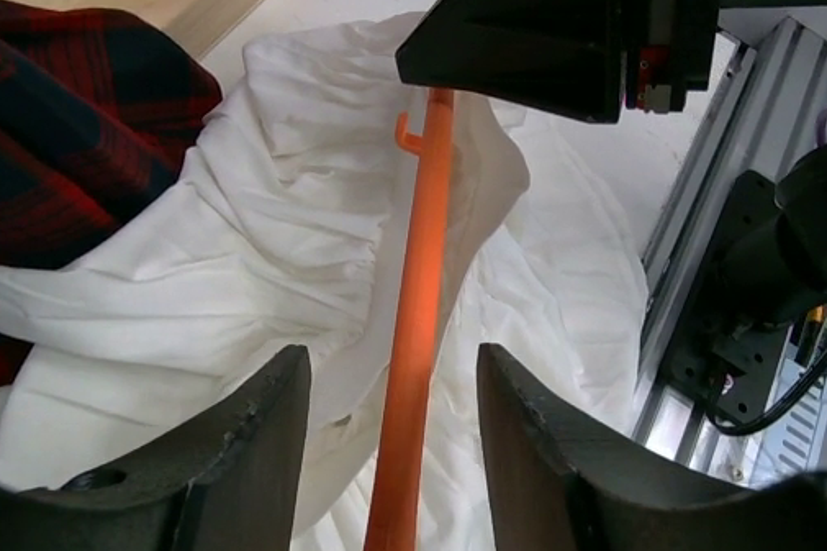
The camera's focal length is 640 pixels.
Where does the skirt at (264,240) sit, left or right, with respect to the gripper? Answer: left
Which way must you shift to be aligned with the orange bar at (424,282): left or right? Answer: right
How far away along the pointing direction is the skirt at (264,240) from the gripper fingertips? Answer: approximately 122 mm
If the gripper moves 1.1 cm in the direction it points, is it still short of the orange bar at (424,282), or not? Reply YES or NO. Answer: YES
